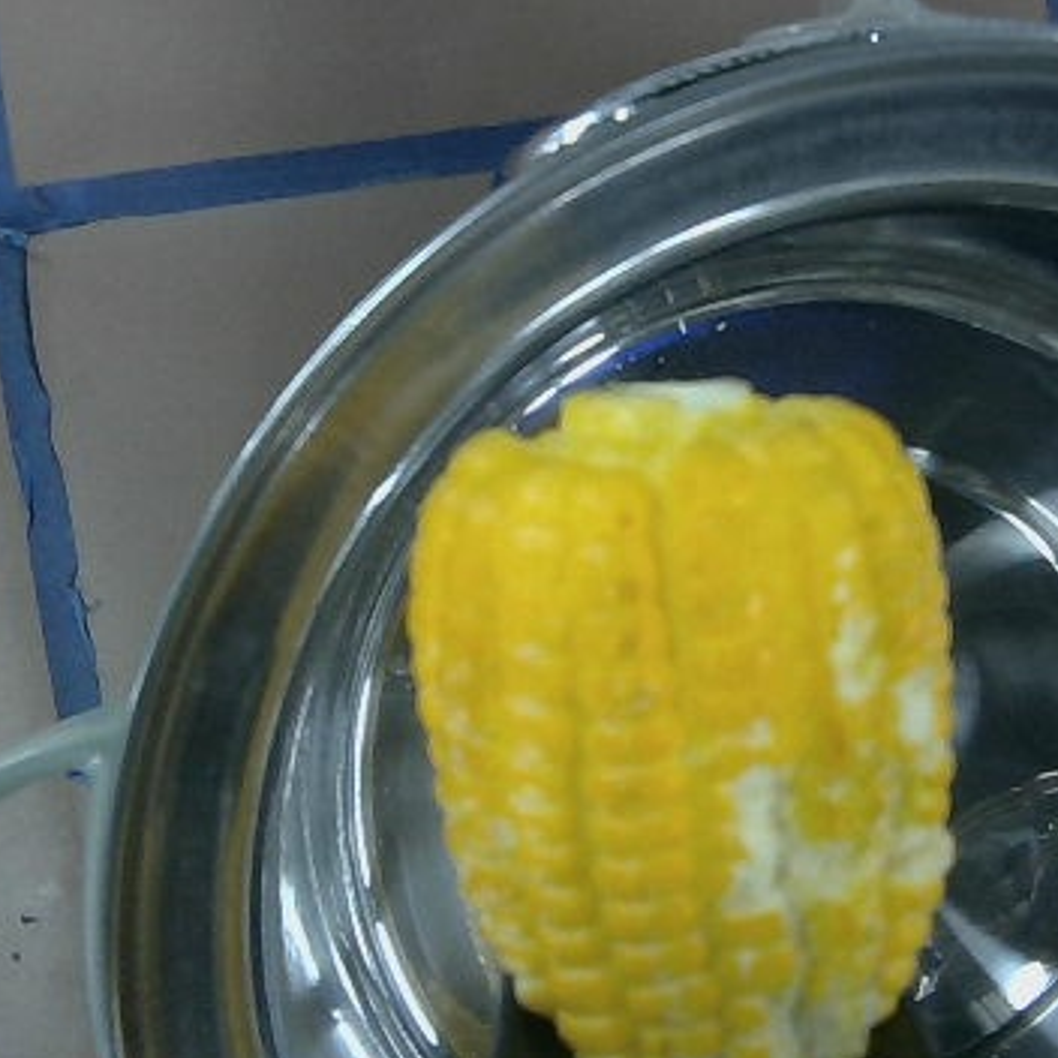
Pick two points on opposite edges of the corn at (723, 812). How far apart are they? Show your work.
Real span ≈ 4.7 cm
Opposite edges: (447, 819), (949, 807)
Apparent span = √((949 − 447)² + (819 − 807)²) = 502 px
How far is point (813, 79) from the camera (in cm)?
18.0
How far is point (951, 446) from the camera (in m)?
0.279
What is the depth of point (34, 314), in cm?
30.5
